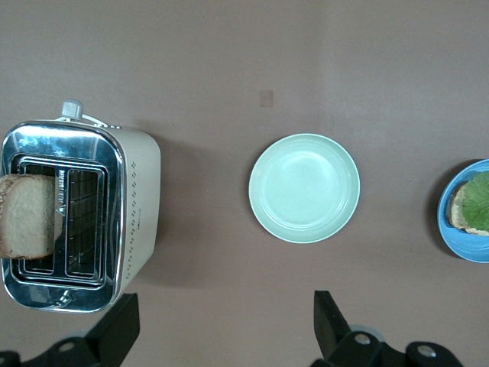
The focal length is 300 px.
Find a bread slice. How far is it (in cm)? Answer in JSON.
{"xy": [26, 194], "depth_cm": 33.7}
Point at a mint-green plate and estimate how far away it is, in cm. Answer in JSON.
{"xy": [304, 180], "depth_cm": 54.0}
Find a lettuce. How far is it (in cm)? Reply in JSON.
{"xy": [476, 202], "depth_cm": 52.4}
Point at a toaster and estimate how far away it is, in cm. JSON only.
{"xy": [104, 166], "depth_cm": 35.5}
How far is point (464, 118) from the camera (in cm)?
53.5
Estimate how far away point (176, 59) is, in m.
0.511
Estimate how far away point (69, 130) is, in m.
0.348
